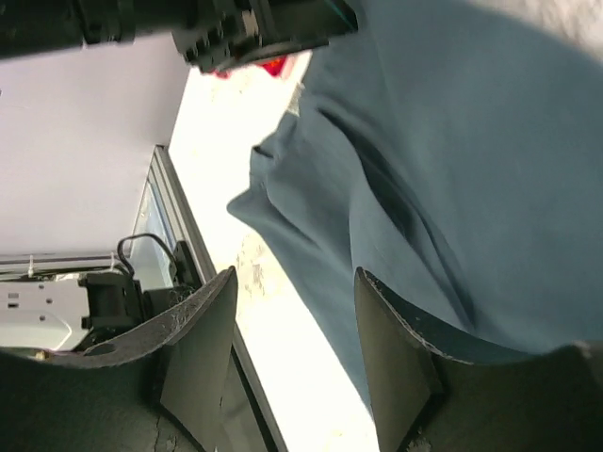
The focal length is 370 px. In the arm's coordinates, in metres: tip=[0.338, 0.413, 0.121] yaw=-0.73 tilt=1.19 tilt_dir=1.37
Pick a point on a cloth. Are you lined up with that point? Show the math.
Cloth: at (436, 165)
Going straight down, the gripper lands at: (439, 268)
Gap right in the image: about 0.002 m
Gap up in the image: about 0.061 m
Image right, in the arm's axes = (cos(yaw), sin(yaw)) = (cos(-0.73), sin(-0.73)) = (0.745, -0.667)
Image up, in the arm's axes = (-sin(yaw), cos(yaw)) = (0.667, 0.745)
Move = gap right * image right + gap up * image up = 0.002 * (0.745, -0.667) + 0.061 * (0.667, 0.745) = (0.042, 0.044) m
Target = tip + move = (0.338, 0.413) + (0.042, 0.044) = (0.380, 0.457) m
Length of the move = sqrt(0.042^2 + 0.044^2) = 0.061 m
Lined up (within 0.02 m)? 0.061 >= 0.02, so no
